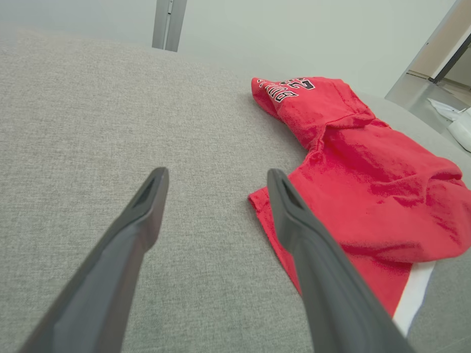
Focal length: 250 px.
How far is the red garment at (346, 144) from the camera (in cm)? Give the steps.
Real size ≈ 22.8 cm
Edge pixels: (291, 79), (443, 258)
Size in the image = √((443 - 291)² + (258 - 79)²) = 235 px
Distance from the camera = focal length × real size / size in the image = 250 × 22.8 / 235 = 24.3 cm
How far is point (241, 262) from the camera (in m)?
0.17
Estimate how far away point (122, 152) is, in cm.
20.7
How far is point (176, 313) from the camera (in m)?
0.14
